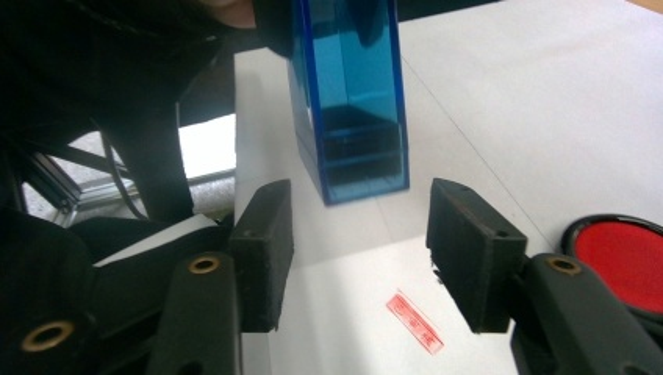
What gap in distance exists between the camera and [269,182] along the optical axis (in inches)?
11.08

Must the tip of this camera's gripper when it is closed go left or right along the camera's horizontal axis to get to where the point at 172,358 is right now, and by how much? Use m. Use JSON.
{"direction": "left", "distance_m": 0.032}

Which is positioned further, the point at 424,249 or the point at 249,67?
the point at 249,67

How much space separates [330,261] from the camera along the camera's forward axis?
0.222 m

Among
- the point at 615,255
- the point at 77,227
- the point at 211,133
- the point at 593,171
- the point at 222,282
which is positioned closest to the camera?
the point at 222,282

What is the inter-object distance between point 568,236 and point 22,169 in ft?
4.478

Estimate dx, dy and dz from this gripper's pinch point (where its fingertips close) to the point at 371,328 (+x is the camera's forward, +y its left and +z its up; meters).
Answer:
(0.076, -0.014, -0.073)

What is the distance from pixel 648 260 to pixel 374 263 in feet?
0.485

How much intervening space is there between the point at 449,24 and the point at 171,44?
33.7 cm

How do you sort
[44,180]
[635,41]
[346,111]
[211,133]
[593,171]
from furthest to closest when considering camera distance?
[211,133]
[44,180]
[635,41]
[593,171]
[346,111]

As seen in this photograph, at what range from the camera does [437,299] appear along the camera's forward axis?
19.5 centimetres

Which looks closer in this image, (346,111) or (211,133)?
(346,111)

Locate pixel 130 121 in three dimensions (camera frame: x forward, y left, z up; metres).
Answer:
(0.349, 0.207, 0.068)

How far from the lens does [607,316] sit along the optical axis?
0.055 meters

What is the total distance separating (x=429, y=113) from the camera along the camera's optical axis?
0.317 m

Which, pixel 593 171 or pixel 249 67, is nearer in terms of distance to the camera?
pixel 593 171

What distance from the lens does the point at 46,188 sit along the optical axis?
3.570 feet

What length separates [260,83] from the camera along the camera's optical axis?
15.49 inches

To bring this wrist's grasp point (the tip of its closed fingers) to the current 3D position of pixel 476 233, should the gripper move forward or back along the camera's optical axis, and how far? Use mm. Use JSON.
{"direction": "back", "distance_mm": 36}

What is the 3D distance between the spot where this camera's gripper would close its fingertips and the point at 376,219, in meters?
0.131

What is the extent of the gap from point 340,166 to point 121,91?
283mm

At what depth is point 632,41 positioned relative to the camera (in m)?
0.354

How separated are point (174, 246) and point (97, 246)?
8.0cm

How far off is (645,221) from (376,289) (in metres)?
0.161

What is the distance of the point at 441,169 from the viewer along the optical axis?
265mm

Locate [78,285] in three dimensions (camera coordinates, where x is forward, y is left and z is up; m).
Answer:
(0.229, 0.171, -0.067)

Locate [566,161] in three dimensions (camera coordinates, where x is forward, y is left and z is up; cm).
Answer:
(25.4, -17.8, 1.9)
